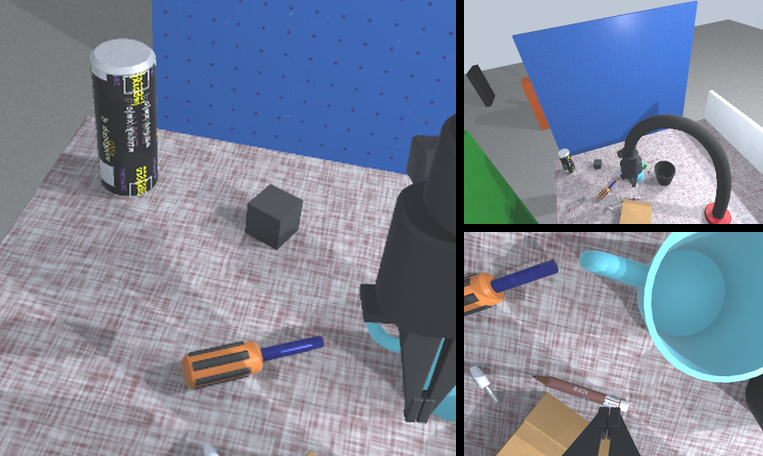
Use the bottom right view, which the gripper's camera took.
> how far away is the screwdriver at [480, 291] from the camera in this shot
About 15.6 centimeters from the camera.
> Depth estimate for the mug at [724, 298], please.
Close to 16.2 centimeters.
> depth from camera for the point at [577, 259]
It's 16.9 centimeters away.
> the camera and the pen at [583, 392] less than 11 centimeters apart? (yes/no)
no
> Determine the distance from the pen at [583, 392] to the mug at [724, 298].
Somewhere around 14.1 centimeters.
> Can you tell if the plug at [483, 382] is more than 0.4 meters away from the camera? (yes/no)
no
